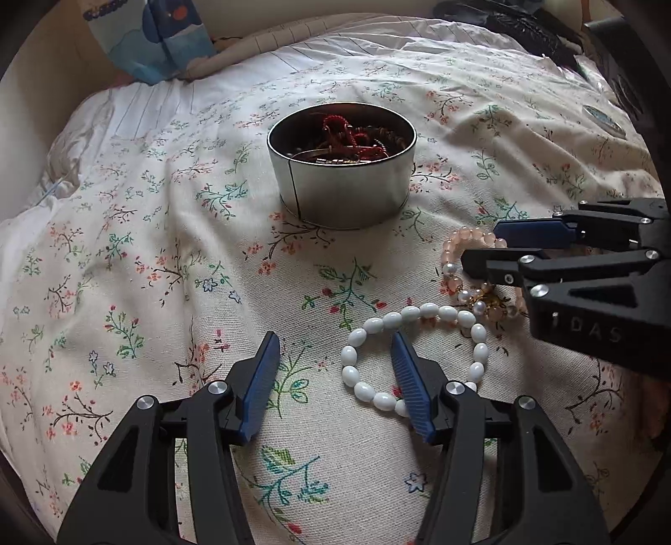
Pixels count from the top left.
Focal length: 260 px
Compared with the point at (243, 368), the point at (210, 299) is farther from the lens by 3.9 centimeters.
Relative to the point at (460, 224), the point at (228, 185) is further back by 5.3 centimeters.
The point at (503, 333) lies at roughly 10.6 centimeters from the camera.
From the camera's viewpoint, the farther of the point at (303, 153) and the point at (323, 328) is the point at (303, 153).
